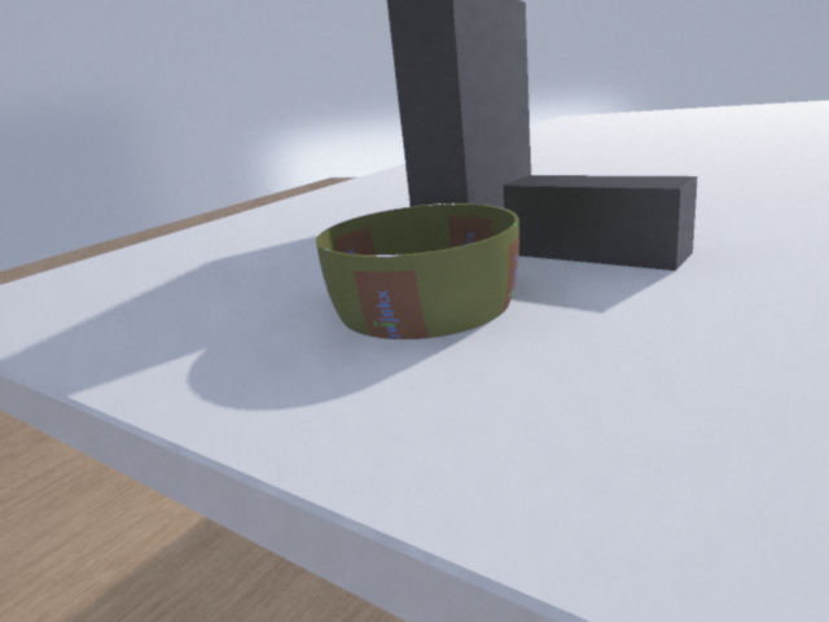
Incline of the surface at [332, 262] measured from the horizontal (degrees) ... 89 degrees
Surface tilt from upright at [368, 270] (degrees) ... 1 degree
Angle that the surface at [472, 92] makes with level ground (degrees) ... 90 degrees
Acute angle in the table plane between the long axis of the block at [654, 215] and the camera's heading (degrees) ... 51 degrees
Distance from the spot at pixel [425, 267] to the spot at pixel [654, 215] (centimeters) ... 14 cm
